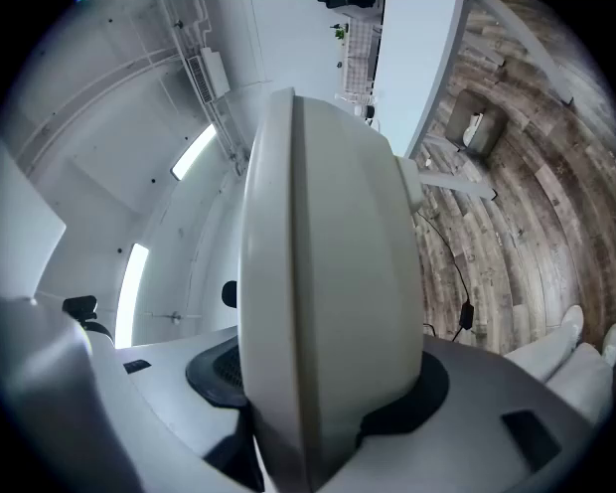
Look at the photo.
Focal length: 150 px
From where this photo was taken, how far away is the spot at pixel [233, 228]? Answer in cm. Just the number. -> 274.7
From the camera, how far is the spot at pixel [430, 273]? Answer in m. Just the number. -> 1.064
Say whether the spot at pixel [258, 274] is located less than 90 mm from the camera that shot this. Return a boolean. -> true
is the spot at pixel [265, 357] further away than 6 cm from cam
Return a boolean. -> false
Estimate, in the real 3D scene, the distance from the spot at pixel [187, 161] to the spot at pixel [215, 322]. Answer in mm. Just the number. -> 2593
